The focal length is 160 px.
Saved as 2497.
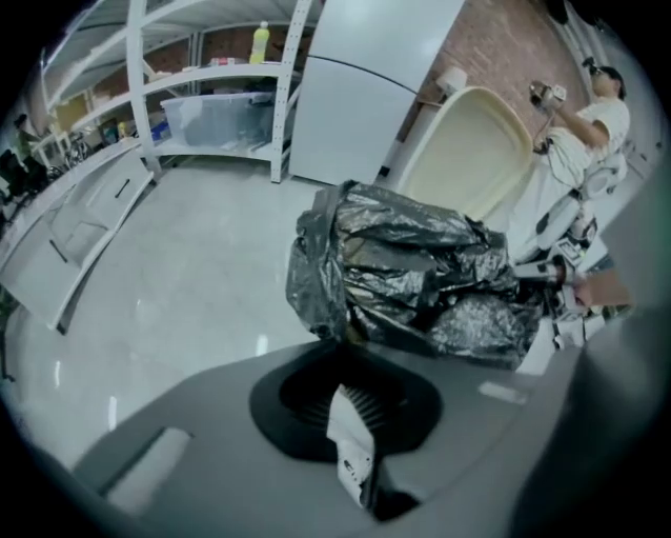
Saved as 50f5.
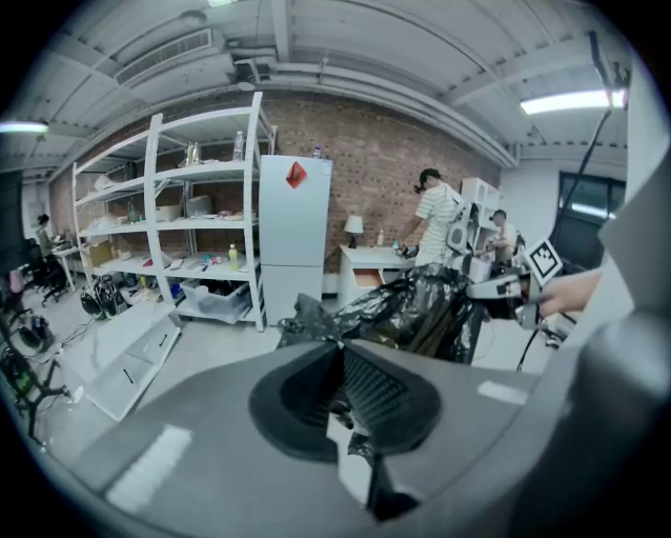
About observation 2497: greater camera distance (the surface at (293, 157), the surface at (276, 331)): The surface at (293, 157)
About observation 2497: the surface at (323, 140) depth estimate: 27 in
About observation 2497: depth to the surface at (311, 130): 25 in
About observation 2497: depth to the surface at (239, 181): 31 in
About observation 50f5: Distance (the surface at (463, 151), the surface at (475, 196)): 33 in
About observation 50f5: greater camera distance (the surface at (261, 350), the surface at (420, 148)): The surface at (420, 148)
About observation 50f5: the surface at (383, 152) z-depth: 64 in
